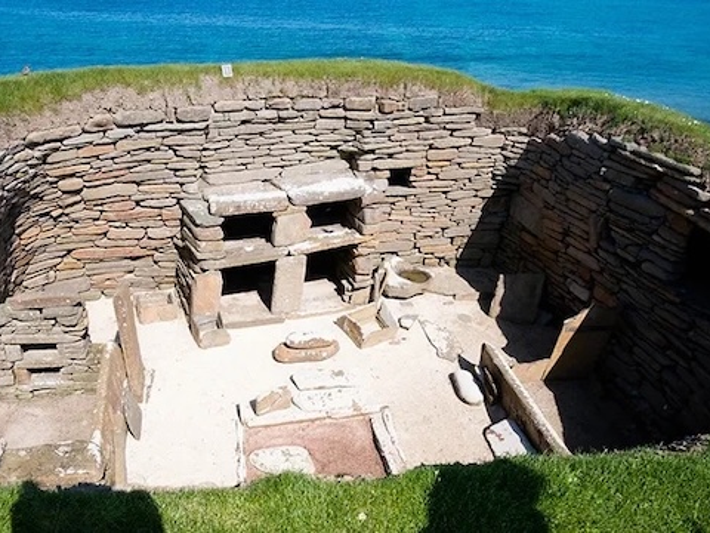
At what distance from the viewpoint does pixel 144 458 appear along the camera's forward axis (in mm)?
7659

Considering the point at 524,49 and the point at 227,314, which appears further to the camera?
the point at 524,49

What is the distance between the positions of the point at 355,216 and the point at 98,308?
437 cm

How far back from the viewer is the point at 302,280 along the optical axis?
1035 centimetres

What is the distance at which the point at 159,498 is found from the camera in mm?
4539

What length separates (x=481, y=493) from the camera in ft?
15.5

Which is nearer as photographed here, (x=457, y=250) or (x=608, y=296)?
(x=608, y=296)

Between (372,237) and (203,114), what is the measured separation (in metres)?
3.39

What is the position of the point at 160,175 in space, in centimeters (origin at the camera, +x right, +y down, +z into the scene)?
(-295, -138, 975)

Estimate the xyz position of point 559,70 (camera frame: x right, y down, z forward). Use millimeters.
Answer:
(13093, -12541, 41689)

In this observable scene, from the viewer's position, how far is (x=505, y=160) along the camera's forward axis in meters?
11.3

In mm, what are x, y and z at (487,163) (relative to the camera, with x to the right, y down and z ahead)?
(2293, -1784, 11275)

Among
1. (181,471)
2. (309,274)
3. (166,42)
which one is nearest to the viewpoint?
(181,471)

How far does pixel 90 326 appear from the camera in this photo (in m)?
9.58

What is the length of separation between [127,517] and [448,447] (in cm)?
482

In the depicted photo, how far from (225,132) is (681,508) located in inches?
303

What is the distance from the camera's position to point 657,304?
875cm

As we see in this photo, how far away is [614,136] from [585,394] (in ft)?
12.4

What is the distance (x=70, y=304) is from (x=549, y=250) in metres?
7.39

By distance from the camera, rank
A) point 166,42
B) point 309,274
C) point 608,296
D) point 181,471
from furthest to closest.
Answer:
point 166,42 > point 309,274 > point 608,296 > point 181,471

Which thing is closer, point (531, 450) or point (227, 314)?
point (531, 450)

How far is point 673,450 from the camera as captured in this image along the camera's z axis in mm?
5568

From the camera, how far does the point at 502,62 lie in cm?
4236
